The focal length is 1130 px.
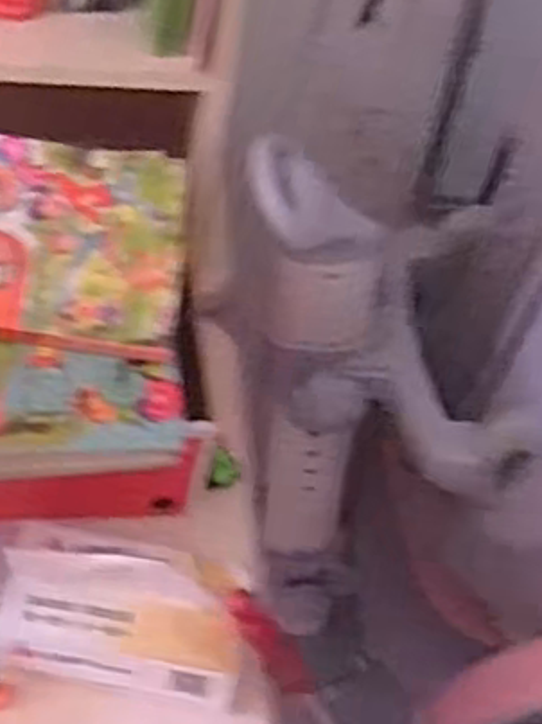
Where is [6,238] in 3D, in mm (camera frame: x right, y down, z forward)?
(-174, -82, 738)

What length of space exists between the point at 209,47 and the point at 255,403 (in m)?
0.287

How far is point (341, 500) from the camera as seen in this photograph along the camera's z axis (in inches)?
44.74

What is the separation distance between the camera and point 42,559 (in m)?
0.703

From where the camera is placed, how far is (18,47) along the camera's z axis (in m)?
0.804

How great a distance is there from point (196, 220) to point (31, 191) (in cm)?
17.1

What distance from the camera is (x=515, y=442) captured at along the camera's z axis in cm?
87.0

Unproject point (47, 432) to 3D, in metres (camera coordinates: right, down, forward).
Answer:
(-0.136, 0.043, 0.678)

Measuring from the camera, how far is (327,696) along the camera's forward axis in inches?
47.47

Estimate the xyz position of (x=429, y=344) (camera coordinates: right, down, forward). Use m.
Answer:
(0.133, -0.014, 0.984)

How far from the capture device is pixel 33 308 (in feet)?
2.318

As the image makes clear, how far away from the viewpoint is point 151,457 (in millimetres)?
693

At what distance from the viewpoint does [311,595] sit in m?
1.173

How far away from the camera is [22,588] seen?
0.700 meters
